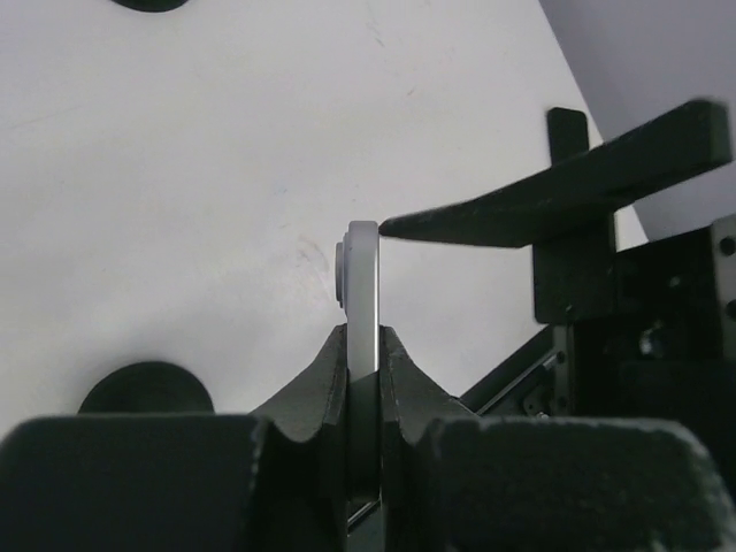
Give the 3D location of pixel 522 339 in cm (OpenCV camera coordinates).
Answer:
(19.6, 7.2, 57.9)

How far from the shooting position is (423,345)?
1.698 feet

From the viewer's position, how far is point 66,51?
399 mm

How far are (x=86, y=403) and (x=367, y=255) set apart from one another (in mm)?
366

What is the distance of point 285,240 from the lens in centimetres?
46.4

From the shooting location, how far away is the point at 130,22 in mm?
423

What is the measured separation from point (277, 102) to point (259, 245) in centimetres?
15.5

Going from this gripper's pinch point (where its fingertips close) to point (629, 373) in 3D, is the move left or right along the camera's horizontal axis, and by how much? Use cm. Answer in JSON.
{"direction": "right", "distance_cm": 9.8}

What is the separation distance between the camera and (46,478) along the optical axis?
0.032m

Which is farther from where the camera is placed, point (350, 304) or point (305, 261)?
point (305, 261)

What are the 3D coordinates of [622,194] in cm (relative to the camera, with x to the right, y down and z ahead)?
(8.8, -3.1, 15.7)

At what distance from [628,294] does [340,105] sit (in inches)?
16.10

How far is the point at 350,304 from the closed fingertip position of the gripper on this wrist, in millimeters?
40

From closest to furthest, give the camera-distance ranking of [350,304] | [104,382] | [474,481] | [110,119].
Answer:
[474,481] → [350,304] → [104,382] → [110,119]

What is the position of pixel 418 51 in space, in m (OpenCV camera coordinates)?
(0.059, -0.287, 0.555)

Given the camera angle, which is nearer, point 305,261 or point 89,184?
point 89,184

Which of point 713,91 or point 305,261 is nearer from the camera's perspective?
point 305,261

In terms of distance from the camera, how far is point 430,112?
55.4 cm

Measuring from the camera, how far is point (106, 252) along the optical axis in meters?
0.396

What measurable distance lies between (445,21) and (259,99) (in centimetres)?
28.1

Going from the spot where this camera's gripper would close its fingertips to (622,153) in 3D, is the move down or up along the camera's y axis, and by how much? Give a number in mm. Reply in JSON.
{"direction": "up", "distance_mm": 62}

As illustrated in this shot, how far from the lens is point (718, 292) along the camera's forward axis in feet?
0.490

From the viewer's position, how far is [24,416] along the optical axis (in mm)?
361

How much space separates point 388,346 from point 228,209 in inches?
14.39

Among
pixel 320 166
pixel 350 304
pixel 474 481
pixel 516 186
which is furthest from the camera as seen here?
pixel 320 166

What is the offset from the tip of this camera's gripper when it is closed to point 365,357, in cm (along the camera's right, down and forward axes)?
(0.0, 0.1, -4.0)

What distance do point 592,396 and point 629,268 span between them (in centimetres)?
5.9
